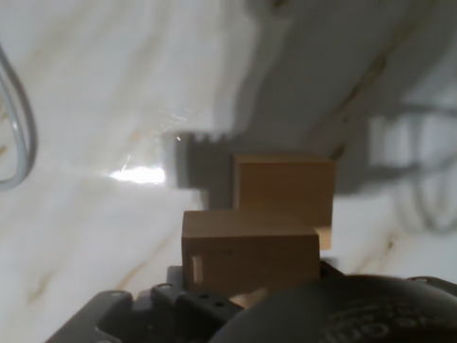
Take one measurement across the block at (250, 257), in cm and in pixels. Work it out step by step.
Real size ≈ 5.0 cm
Endpoints: (183, 257), (319, 257)
Apparent size = 319 - 183 = 136 px
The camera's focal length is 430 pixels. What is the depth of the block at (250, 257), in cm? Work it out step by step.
Distance = focal length · real size / apparent size = 430 · 5.0 / 136 = 15.8 cm
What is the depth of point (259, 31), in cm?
31.6
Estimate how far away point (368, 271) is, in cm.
34.2
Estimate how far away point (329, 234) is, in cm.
27.9
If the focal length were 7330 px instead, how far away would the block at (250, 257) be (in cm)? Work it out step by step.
Distance = focal length · real size / apparent size = 7330 · 5.0 / 136 = 269.5 cm
